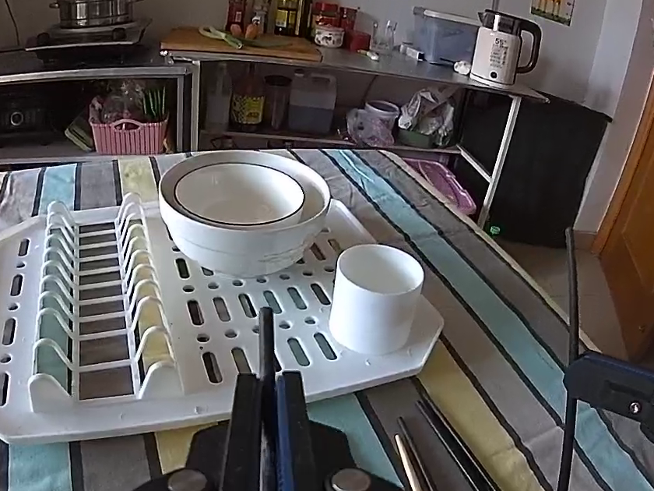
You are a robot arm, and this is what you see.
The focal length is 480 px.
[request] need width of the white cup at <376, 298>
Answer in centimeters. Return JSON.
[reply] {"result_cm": 6.5}
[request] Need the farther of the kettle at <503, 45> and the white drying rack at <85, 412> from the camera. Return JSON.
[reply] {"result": "kettle"}
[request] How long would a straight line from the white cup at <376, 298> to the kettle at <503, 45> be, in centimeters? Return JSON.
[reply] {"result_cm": 127.6}
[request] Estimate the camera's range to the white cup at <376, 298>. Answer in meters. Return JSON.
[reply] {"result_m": 0.335}
